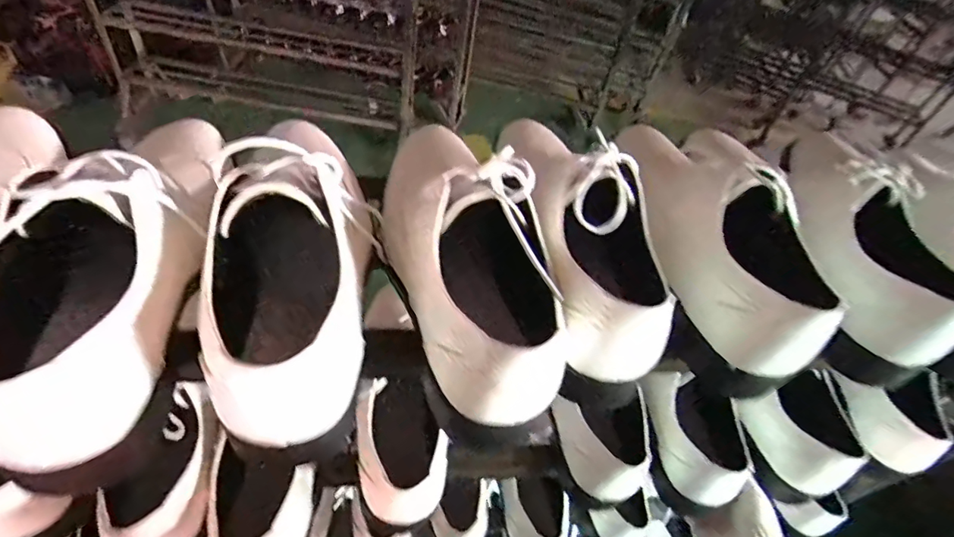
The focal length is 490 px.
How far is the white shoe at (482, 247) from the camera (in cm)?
31.9
